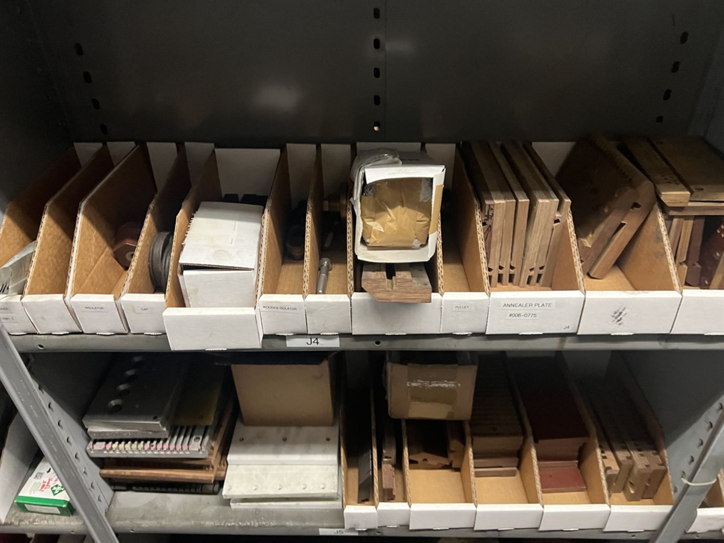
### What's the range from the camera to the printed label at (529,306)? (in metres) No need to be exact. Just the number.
0.85

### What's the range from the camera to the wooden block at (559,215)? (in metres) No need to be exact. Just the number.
0.90

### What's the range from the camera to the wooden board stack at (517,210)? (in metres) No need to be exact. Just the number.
0.90

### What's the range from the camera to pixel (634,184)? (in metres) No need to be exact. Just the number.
0.89

